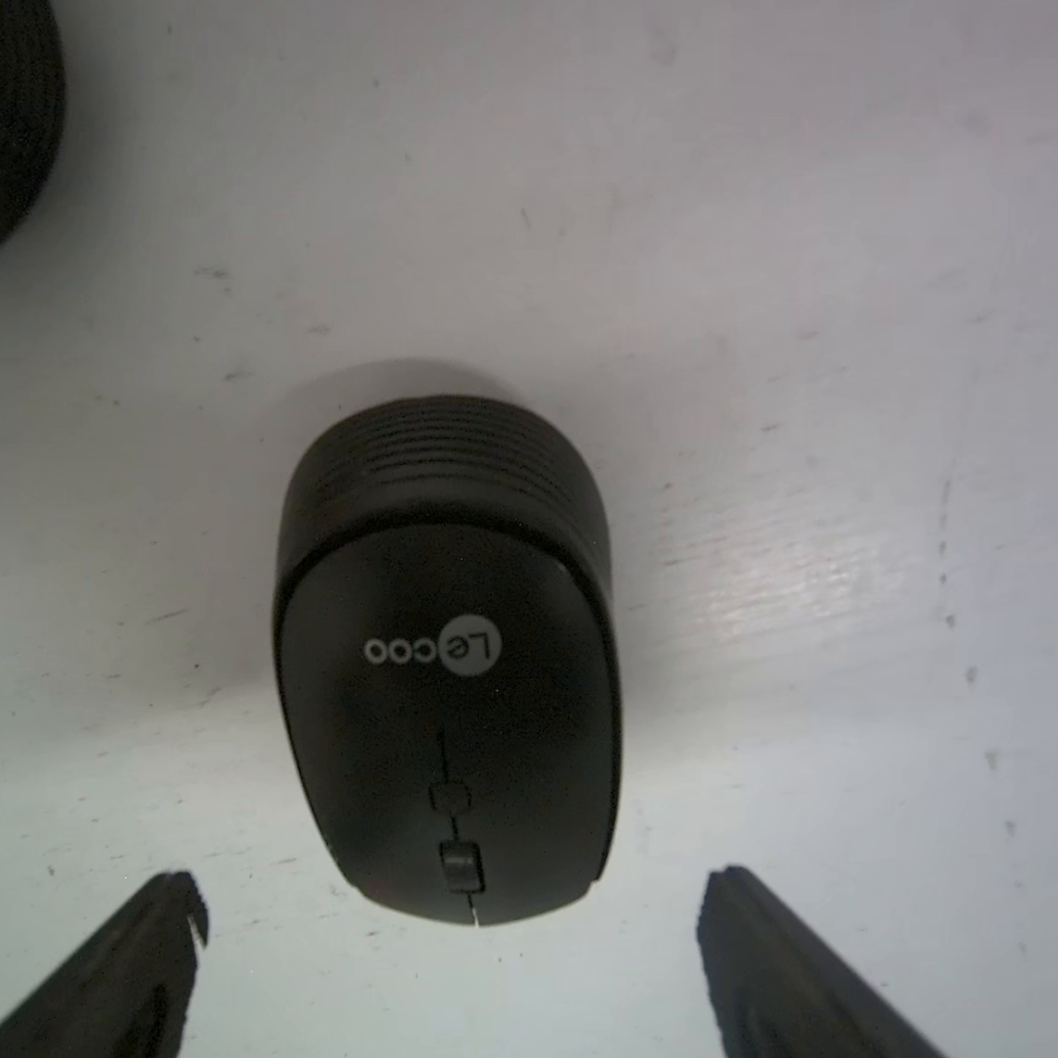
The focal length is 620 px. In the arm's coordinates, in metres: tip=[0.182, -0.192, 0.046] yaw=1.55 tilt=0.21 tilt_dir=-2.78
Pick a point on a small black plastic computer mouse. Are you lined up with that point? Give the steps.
Small black plastic computer mouse: pixel (442, 606)
Where the gripper would land: (459, 850)
Offset right in the image ≈ -0.003 m
Offset up in the image ≈ 0.042 m
Image right, in the arm's axes = (cos(yaw), sin(yaw)) = (cos(1.55), sin(1.55)) = (0.021, 1.000)
Image up, in the arm's axes = (-sin(yaw), cos(yaw)) = (-1.000, 0.021)
Move = offset right × image right + offset up × image up = -0.003 × (0.021, 1.000) + 0.042 × (-1.000, 0.021) = (-0.042, -0.002) m
Goal = tip + move = (0.182, -0.192) + (-0.042, -0.002) = (0.140, -0.194) m
Length of the move = √((-0.042)² + (-0.002)²) = 0.042 m
Lined up (within 0.02 m)? 0.042 ≥ 0.02, so no
